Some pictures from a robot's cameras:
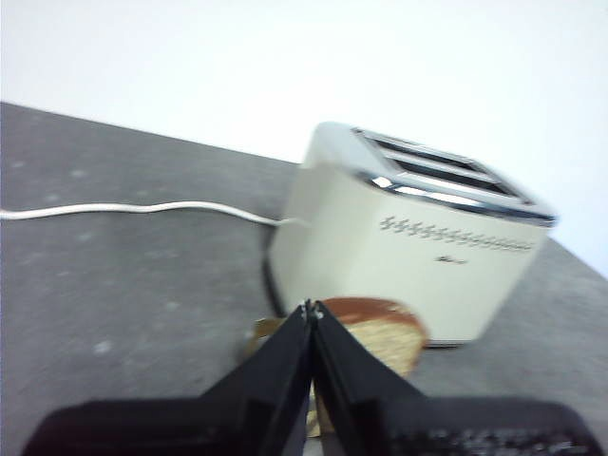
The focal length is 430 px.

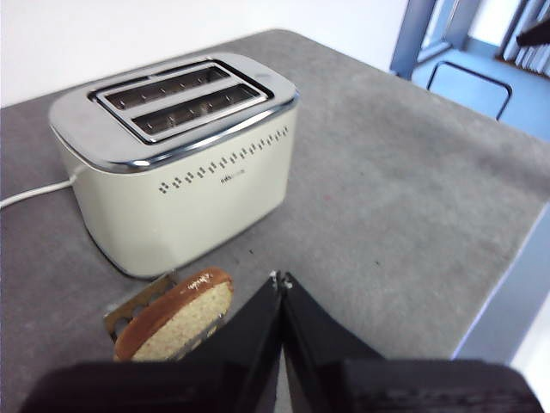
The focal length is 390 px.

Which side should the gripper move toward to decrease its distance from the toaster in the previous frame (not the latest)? Right.
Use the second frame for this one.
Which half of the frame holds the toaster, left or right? Left.
